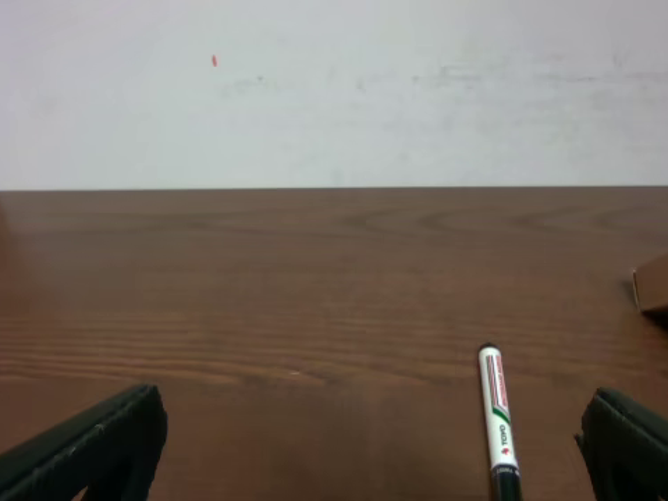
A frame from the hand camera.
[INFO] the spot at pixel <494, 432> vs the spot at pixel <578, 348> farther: The spot at pixel <578, 348>
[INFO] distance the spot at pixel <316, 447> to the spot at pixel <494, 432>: 11cm
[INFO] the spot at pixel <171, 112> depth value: 59cm
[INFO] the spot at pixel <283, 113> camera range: 57cm
